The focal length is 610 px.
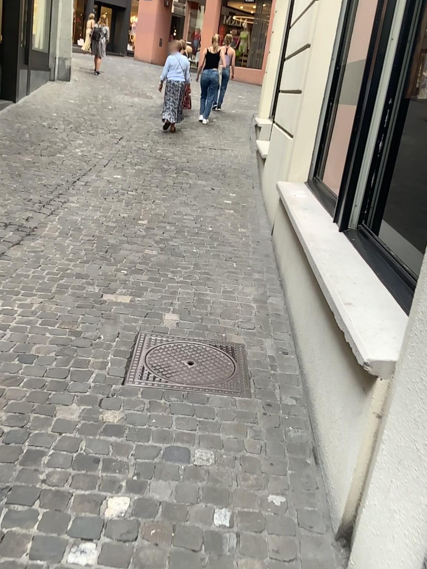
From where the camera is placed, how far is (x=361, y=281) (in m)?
2.46

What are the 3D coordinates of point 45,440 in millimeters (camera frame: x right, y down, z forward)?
(-634, 590, 2282)

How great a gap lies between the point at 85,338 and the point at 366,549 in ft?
6.20

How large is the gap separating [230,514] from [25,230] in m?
3.33

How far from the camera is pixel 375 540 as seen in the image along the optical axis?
1.61 m

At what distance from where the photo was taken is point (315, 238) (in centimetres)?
319

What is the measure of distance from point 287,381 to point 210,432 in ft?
2.07

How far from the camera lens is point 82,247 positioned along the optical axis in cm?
455

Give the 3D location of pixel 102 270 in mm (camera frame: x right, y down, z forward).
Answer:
(-765, -98, 4154)

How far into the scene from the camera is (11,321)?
10.7ft

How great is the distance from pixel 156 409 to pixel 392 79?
2.10 meters

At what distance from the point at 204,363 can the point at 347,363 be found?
0.95 m

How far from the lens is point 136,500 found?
2034mm

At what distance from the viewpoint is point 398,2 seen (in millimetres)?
3129

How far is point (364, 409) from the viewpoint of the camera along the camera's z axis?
6.62 feet

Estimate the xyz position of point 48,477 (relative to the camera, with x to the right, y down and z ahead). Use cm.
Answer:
(-57, 67, 208)

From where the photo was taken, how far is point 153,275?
418 cm

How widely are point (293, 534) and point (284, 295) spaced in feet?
6.95
